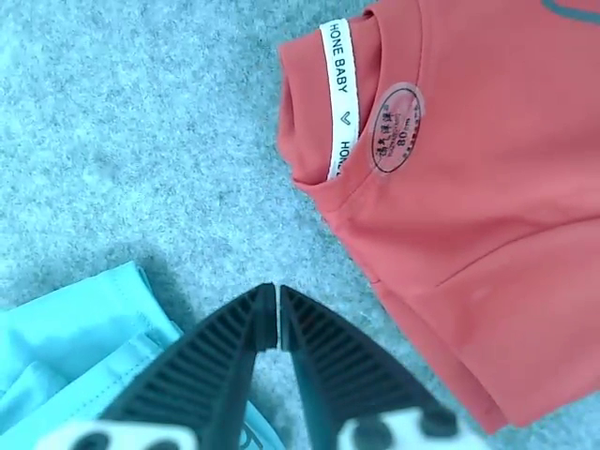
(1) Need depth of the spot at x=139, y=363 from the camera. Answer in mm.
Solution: 181
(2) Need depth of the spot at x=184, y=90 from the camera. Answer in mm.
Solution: 188
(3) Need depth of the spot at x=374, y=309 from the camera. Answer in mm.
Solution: 204
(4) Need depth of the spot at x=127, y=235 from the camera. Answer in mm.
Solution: 205
